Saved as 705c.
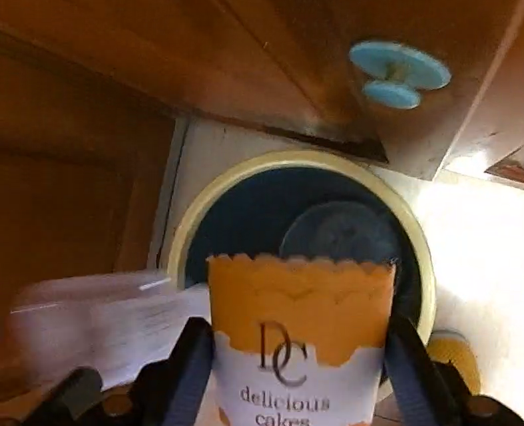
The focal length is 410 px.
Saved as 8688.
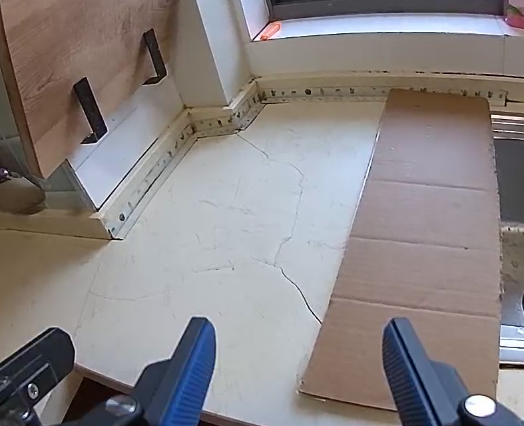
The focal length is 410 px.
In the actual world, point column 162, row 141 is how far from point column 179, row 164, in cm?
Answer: Approx. 4.9 centimetres
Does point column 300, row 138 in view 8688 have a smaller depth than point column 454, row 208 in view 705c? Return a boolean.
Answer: False
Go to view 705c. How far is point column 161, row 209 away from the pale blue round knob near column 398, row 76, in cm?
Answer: Approx. 51.5 centimetres
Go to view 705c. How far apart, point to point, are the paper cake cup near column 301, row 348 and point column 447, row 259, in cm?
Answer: Approx. 47.1 centimetres
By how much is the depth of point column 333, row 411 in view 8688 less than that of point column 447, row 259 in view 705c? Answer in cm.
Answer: 19.9 centimetres
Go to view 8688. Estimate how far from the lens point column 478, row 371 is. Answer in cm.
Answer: Approx. 28.4 centimetres
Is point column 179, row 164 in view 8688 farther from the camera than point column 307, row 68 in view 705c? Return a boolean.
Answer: True
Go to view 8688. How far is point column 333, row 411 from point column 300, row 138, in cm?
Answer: Approx. 42.0 centimetres
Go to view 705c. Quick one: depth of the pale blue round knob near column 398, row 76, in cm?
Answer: Approx. 14.6 centimetres
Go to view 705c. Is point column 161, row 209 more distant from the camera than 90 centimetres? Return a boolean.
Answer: False
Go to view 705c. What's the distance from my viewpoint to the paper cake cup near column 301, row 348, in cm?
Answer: Approx. 9.8 centimetres
